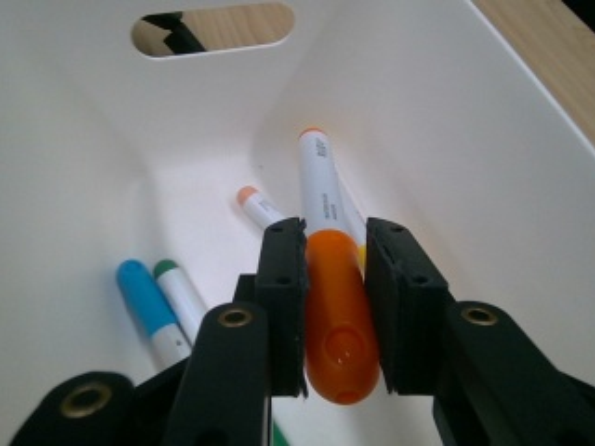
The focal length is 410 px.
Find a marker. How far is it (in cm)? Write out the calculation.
Location: (140, 292)
Endpoints: (138, 319), (167, 303)
Apparent size = √((167 - 138)² + (319 - 303)²) = 33 px
Physical size ≈ 1.7 cm
Distance from the camera = focal length × physical size / apparent size = 410 × 1.7 / 33 = 21.1 cm
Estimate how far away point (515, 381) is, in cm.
5.6
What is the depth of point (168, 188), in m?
0.26
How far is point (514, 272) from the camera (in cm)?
17.2
